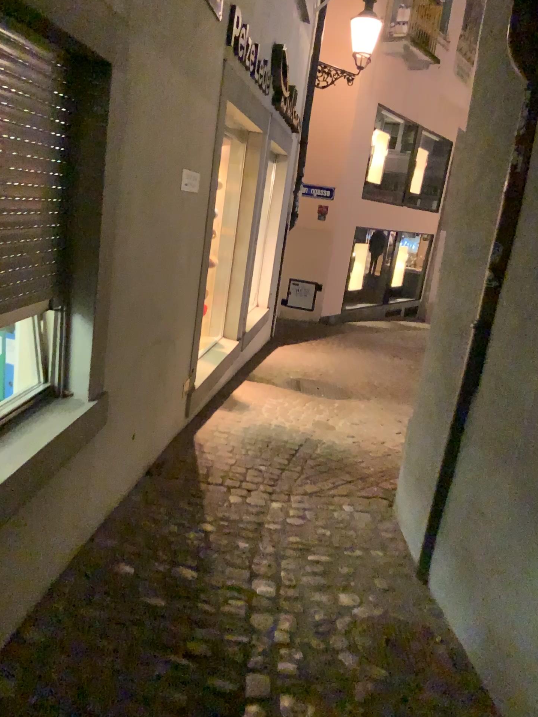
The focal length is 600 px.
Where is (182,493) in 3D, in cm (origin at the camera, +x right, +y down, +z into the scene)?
(-46, 71, 313)

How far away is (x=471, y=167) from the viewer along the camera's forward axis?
253 cm

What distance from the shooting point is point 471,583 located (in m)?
2.12

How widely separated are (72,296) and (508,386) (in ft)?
5.09

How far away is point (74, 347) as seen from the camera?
84.8 inches

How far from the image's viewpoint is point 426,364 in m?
2.82

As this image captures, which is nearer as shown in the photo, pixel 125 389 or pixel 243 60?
pixel 125 389

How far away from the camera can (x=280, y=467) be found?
146 inches

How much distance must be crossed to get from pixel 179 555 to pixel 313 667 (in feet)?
2.56

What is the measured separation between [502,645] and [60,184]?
2.01m

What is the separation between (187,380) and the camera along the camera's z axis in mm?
3856

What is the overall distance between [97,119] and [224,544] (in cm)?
182

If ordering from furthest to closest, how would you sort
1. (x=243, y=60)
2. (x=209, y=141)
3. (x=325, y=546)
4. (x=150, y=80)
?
(x=243, y=60) > (x=209, y=141) > (x=325, y=546) > (x=150, y=80)

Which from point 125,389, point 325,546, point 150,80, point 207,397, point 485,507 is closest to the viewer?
point 485,507

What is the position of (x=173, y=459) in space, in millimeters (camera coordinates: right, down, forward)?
(-570, 603, 3558)

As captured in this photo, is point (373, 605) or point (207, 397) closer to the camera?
point (373, 605)

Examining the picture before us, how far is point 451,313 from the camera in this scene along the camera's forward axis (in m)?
2.67

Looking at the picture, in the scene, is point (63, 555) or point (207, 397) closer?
point (63, 555)

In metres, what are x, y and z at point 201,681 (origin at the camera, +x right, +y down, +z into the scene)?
(-0.21, 0.99, 1.84)

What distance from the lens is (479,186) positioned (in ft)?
8.09

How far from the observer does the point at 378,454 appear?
4.18 metres

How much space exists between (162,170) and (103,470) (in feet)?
4.36

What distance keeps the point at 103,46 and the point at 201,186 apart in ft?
5.26
